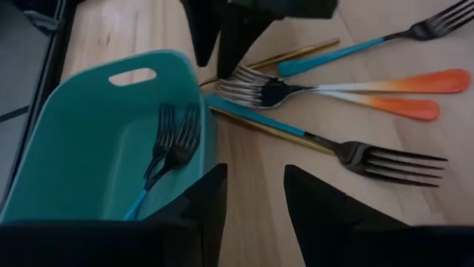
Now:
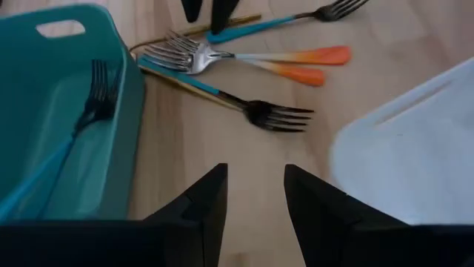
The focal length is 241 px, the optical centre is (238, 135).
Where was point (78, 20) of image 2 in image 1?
[151, 67]
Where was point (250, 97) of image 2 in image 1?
[343, 138]
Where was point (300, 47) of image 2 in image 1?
[395, 73]
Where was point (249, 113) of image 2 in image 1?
[343, 156]
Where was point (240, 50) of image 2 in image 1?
[319, 81]
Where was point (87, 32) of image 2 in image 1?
[158, 77]
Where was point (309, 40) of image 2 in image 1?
[407, 64]
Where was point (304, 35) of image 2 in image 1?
[398, 58]
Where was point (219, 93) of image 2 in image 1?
[305, 134]
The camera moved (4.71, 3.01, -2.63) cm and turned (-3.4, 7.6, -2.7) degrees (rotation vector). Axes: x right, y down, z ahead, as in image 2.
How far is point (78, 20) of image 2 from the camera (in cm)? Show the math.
In image 1: (151, 67)
Lens distortion: small
Corrected for the turn = (151, 67) rotated by (3.4, -7.6, 2.7) degrees = (115, 41)
Disparity in x = 115 - 78 = 37 px
Pixels from centre = 115 - 238 = -123 px
Depth = (focal length * move right - pixels from centre * move ahead) / disparity = (241 * 4.71 - (-123) * (-2.63)) / 37 = (1135.11 - 323.49) / 37 = 811.62 / 37 = 21.9 cm
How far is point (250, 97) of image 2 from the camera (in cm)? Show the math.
In image 1: (343, 138)
Lens distortion: small
Corrected for the turn = (343, 138) rotated by (3.4, -7.6, 2.7) degrees = (307, 128)
Disparity in x = 307 - 250 = 57 px
Pixels from centre = 307 - 238 = 69 px
Depth = (focal length * move right - pixels from centre * move ahead) / disparity = (241 * 4.71 - 69 * (-2.63)) / 57 = (1135.11 - (-181.47)) / 57 = 1316.58 / 57 = 23.1 cm
